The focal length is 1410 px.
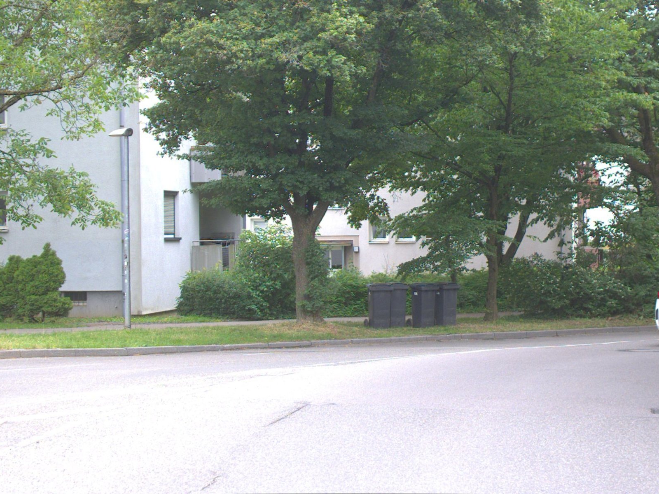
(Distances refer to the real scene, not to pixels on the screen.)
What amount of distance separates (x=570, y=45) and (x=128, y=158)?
13.0 metres

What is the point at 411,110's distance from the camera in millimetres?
25631

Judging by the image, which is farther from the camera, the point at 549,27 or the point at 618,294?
the point at 618,294

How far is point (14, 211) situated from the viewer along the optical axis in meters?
35.4

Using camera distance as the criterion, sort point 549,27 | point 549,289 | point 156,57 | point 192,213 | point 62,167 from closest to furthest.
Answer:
point 549,27
point 156,57
point 549,289
point 62,167
point 192,213

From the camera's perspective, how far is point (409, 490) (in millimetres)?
8559

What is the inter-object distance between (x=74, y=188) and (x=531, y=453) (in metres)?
22.4

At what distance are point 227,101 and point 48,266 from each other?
8.28m

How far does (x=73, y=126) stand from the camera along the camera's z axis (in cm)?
3821

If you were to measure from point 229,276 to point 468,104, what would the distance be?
1017 cm

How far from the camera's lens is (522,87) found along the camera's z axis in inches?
1211

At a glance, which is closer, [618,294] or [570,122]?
[570,122]

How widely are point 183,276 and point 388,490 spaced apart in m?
31.7

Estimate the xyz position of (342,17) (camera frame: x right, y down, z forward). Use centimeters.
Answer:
(22, -370, 2283)

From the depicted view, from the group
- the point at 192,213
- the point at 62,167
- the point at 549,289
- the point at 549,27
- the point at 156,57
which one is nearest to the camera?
the point at 549,27

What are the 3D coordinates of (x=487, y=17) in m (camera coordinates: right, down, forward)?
(3.23, -4.67, 28.82)

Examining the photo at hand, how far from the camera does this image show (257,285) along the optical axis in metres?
37.0

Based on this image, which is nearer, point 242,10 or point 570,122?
point 242,10

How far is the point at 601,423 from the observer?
12.1m

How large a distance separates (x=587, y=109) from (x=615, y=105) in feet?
6.88

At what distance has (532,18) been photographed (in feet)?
83.7

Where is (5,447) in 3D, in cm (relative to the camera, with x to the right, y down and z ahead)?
(-227, 140, 991)

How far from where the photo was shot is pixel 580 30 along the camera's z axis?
2867cm
